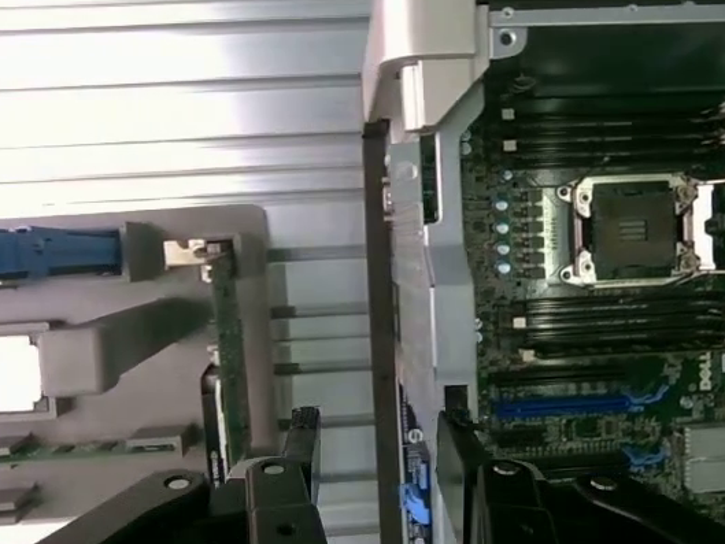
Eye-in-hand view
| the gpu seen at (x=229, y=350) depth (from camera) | 314 millimeters |
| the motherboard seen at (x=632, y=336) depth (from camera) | 367 millimeters |
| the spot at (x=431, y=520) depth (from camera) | 238 millimeters |
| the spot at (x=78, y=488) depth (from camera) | 369 millimeters |
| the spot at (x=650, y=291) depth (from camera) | 367 millimeters |
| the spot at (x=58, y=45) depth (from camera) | 364 millimeters |
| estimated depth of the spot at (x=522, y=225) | 361 millimeters |
